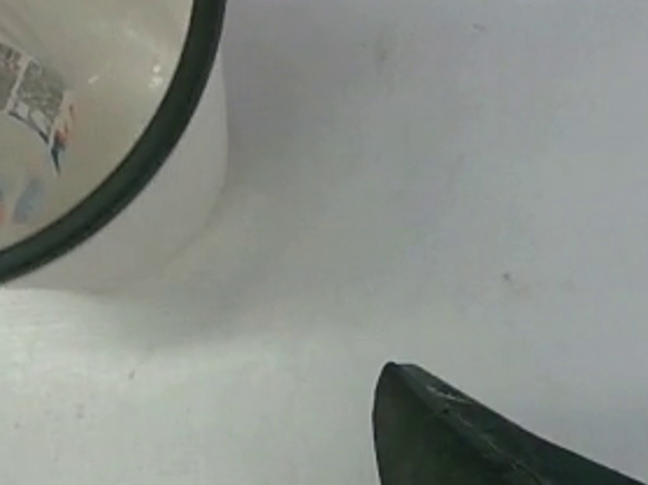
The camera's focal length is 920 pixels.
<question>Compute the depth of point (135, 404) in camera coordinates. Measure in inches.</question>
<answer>19.3 inches from the camera.</answer>
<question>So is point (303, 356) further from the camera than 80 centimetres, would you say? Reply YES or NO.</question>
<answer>NO</answer>
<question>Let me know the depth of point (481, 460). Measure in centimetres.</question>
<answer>Roughly 10.4 centimetres from the viewpoint.</answer>
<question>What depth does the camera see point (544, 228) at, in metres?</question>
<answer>0.506 metres or so.</answer>
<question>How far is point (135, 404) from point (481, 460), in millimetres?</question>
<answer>Looks like 409 millimetres.</answer>
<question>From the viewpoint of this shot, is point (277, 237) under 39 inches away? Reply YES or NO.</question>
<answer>YES</answer>
